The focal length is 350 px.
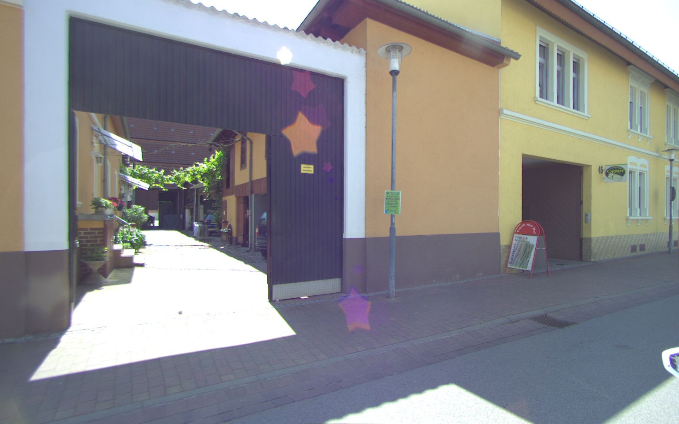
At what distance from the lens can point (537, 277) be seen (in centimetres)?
1001

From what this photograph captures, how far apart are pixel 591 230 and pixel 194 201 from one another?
1047 inches

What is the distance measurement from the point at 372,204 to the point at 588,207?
9.74 metres

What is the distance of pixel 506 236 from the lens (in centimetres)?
947

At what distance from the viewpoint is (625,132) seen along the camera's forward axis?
13886 mm

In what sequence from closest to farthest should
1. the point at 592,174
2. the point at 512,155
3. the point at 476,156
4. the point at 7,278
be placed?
the point at 7,278
the point at 476,156
the point at 512,155
the point at 592,174

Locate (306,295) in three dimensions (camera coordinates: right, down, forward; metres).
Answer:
(-0.65, 1.42, 6.30)

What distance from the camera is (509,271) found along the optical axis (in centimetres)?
927

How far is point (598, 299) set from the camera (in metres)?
7.49

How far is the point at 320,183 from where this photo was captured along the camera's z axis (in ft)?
21.3

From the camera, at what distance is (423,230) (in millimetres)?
7666

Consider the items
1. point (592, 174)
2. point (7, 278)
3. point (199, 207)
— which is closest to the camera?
point (7, 278)

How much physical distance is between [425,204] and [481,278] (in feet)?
8.43

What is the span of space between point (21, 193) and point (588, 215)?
15.0m

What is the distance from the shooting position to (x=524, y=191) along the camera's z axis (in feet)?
46.4

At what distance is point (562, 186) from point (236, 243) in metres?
14.3

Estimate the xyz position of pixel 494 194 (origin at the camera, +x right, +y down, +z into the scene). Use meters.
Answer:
(3.99, -0.50, 9.13)

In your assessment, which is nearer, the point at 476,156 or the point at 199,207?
the point at 476,156

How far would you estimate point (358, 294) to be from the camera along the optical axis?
674 centimetres

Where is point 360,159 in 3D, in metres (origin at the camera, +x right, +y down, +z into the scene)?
(0.37, -1.04, 6.81)

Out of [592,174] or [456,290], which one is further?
[592,174]

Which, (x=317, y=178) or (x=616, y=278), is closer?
(x=317, y=178)

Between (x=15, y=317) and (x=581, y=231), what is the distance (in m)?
15.0
